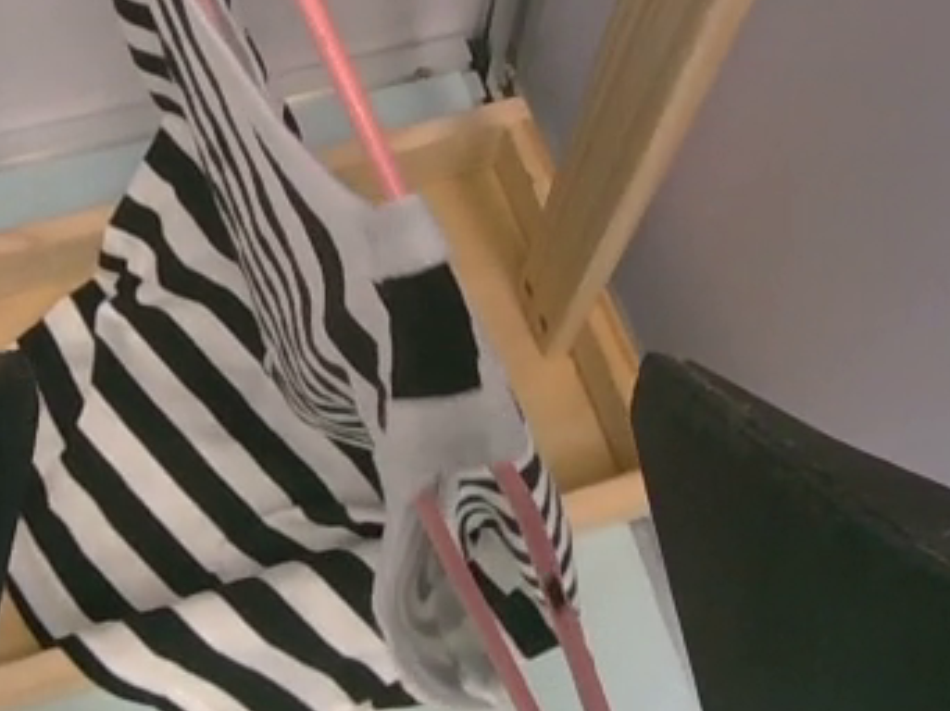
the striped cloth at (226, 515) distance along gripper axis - 16.5 centimetres
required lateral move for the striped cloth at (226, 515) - Left
